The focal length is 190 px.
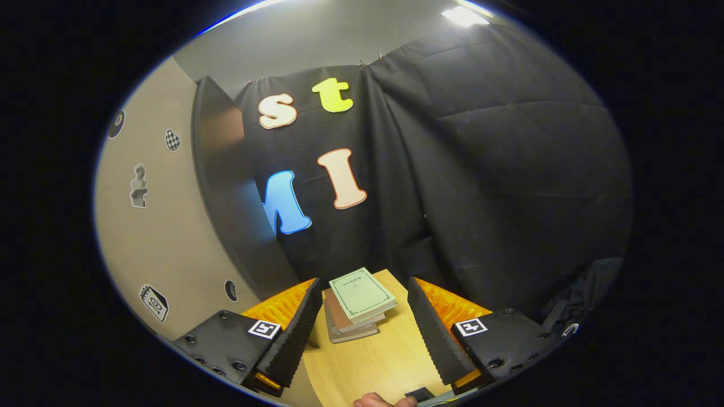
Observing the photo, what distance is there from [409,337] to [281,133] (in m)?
1.037

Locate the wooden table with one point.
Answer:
(384, 367)

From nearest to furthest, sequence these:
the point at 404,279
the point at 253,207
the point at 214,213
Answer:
the point at 214,213 < the point at 253,207 < the point at 404,279

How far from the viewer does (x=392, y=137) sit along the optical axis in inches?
31.10

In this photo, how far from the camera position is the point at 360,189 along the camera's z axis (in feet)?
2.773

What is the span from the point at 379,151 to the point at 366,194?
0.798 ft

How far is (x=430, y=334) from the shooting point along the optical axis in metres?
0.077

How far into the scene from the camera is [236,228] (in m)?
0.308

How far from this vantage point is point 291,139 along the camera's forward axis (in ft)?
2.398

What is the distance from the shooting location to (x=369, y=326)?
1.505ft

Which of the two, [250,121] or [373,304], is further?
[250,121]

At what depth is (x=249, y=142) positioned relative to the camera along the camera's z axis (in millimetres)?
641

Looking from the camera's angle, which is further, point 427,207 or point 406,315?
point 427,207

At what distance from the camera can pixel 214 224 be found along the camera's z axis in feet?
0.799

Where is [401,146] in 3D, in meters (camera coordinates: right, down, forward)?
(0.174, -0.320, 0.776)

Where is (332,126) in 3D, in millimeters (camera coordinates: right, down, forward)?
(-151, -456, 799)

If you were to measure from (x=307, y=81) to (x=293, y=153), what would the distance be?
541 millimetres

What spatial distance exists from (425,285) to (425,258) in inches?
31.30
